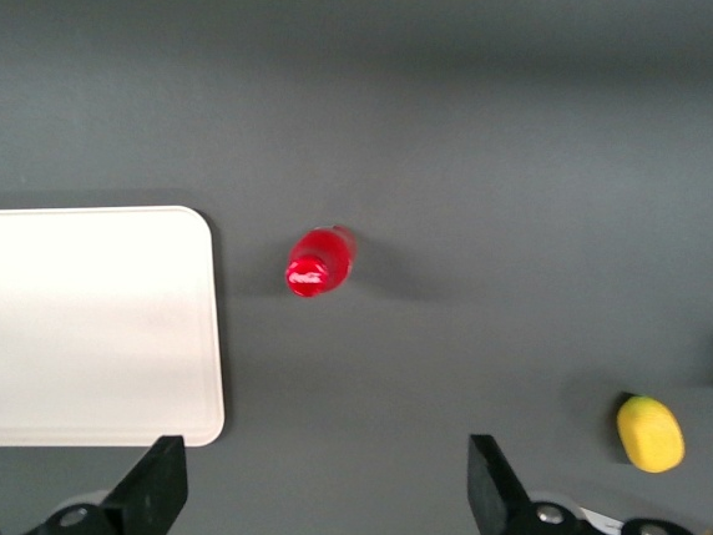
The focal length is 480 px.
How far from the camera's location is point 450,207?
1.636ft

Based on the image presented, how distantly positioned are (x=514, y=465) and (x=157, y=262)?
452 mm

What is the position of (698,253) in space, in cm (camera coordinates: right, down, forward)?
(35.7, -1.4, 50.0)

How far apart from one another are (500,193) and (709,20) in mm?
256

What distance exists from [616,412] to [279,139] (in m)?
0.467

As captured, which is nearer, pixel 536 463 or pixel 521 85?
pixel 521 85

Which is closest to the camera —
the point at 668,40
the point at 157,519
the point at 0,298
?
the point at 157,519

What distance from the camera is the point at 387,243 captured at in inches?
19.86

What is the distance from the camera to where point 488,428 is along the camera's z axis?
0.529 m

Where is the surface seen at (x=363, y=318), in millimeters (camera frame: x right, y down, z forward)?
(7, 55, 515)

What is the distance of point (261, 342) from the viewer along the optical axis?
521 mm

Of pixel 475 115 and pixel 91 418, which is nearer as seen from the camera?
pixel 475 115

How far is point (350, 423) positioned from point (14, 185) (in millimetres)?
443

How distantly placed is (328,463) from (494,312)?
250mm

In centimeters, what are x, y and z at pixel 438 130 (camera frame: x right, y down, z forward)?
(8.2, -13.8, 48.9)

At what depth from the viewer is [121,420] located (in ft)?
1.752

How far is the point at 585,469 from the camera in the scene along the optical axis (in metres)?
0.533

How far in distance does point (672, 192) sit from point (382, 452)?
41.2cm

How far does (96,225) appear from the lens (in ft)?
1.659

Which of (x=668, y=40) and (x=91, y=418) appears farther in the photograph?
(x=91, y=418)

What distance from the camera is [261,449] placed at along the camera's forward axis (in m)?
0.537

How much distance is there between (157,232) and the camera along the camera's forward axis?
505 mm

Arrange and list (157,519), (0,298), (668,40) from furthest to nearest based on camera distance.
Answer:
1. (0,298)
2. (668,40)
3. (157,519)
